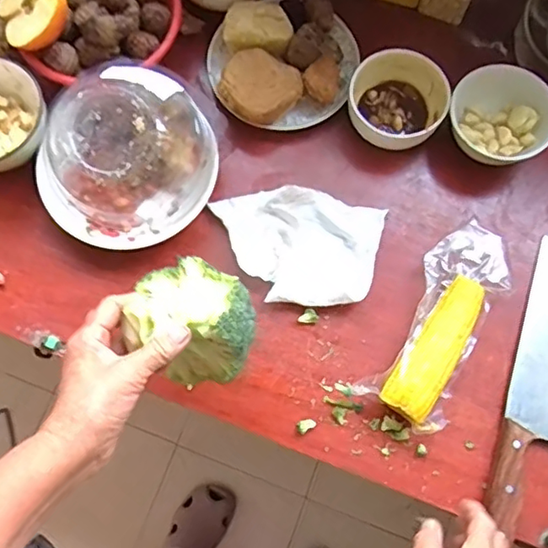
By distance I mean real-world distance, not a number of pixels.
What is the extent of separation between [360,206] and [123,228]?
25.2 cm

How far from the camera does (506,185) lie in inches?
25.36

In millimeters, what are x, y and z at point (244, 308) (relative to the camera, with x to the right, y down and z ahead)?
(-23, 28, 463)

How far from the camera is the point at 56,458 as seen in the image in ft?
1.223

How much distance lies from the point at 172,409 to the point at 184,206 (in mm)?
737

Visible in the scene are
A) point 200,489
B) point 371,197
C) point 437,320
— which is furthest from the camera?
point 200,489

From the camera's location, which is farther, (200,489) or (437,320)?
(200,489)

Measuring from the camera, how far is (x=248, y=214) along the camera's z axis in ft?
2.057

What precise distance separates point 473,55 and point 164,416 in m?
0.913

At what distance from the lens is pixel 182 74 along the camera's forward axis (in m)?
0.678

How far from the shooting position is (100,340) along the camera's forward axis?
1.433 ft

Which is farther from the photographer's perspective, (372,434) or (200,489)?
(200,489)

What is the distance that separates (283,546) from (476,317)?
0.826m

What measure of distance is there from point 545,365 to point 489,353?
2.28 inches

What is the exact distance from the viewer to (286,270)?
0.607 meters

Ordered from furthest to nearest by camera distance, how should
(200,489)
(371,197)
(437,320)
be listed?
(200,489) → (371,197) → (437,320)

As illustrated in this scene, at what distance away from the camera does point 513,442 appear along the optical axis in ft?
1.825

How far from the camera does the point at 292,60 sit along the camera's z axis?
0.637 m

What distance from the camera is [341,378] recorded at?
1.942ft

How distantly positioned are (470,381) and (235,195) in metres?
0.314

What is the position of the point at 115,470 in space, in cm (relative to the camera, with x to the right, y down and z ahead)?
(-32.9, 41.0, 122.3)

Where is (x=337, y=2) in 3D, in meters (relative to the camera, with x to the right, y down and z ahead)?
(0.076, -0.325, 0.704)
